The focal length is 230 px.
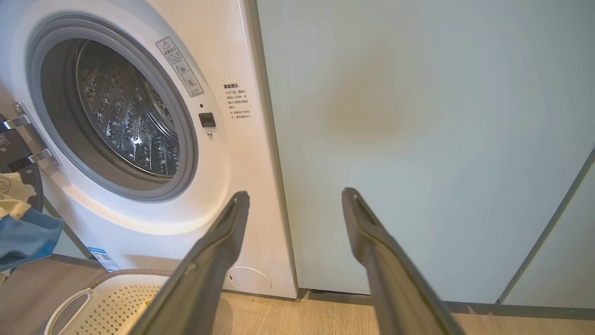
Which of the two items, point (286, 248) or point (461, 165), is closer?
point (461, 165)

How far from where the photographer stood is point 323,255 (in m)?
0.445

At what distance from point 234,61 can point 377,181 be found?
256 mm

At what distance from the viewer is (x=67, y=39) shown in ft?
1.033

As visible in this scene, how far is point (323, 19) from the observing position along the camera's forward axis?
0.245 m

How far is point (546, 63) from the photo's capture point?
231 mm

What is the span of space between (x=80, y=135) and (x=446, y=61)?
65.7cm

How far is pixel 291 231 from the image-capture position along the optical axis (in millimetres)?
422

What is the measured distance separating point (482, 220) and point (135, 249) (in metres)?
0.739

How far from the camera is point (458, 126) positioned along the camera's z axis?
280 mm

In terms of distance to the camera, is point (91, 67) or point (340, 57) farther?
point (91, 67)

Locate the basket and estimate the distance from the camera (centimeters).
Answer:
(107, 298), 51.6 centimeters

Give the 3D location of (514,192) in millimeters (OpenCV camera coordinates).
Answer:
(314, 38, 314)

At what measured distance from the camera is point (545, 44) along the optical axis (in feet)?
0.732

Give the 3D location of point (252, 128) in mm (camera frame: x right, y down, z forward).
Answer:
(-61, -54, 323)

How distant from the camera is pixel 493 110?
26.4 cm

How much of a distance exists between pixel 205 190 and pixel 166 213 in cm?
13.6
